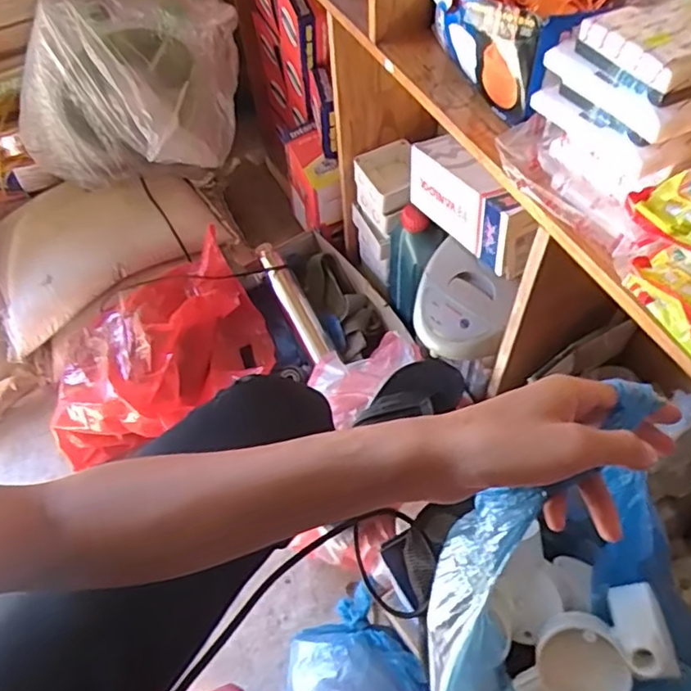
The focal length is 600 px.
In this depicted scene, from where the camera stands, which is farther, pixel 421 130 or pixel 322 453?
pixel 421 130

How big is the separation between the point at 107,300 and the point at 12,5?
0.59 meters

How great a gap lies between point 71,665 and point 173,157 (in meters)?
1.02

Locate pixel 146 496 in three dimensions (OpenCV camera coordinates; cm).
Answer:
(-11.9, 9.0, 35.8)

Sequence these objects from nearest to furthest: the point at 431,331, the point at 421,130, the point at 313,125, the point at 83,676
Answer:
the point at 83,676, the point at 431,331, the point at 421,130, the point at 313,125

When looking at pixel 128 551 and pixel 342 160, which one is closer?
pixel 128 551

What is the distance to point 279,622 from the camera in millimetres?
1039

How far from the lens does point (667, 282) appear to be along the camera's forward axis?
0.47 meters

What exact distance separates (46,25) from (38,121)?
0.658 ft

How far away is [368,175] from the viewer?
111.6 centimetres

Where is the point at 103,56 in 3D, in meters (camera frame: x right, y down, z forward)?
(-0.462, -0.553, 1.120)

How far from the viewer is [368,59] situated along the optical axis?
898 mm

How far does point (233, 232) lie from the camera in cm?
134.4

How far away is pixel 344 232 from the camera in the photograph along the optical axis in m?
1.25

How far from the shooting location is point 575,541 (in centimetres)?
57.0

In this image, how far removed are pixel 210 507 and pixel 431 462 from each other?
132mm

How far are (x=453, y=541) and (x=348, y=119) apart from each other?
78.1cm

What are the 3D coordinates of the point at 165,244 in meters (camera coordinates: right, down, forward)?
(-0.387, -0.218, 1.273)

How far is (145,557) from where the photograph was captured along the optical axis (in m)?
0.36

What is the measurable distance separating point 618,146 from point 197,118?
2.986 feet

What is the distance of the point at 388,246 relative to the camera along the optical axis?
43.54 inches

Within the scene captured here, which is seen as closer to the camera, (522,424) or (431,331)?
(522,424)

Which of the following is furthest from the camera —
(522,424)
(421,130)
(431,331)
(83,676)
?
(421,130)
